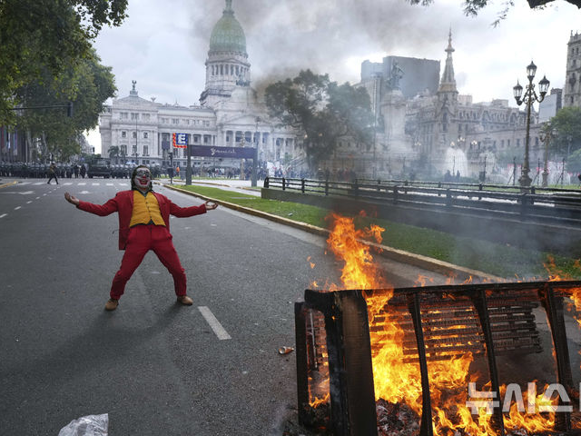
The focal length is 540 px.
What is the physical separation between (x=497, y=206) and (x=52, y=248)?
879 cm

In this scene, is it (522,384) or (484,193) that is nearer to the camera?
(522,384)

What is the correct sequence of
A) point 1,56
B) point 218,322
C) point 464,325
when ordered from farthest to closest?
1. point 1,56
2. point 218,322
3. point 464,325

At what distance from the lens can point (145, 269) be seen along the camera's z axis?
7.86 metres

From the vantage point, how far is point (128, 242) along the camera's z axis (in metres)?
5.48

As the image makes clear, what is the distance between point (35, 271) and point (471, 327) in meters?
6.53

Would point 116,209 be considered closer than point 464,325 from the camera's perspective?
No

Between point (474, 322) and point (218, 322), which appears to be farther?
point (218, 322)

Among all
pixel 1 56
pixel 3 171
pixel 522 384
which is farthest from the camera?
pixel 3 171

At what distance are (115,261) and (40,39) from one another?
14.0m

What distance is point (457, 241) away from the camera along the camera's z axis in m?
10.1

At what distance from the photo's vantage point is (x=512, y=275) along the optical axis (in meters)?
6.78

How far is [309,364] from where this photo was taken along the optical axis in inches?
130

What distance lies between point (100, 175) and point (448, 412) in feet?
213

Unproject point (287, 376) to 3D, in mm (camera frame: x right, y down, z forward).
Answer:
(-22, 1117, 3821)

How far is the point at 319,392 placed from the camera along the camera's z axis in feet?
10.0

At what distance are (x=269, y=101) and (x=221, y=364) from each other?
3713cm

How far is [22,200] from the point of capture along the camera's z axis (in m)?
22.2

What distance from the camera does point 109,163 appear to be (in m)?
62.0

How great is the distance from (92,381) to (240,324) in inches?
64.4

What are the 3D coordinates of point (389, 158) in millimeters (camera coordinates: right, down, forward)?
(9551, -5712, 51922)

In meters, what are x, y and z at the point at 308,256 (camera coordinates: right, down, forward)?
(0.30, 0.65, 9.11)

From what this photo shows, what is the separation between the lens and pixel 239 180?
6210 centimetres
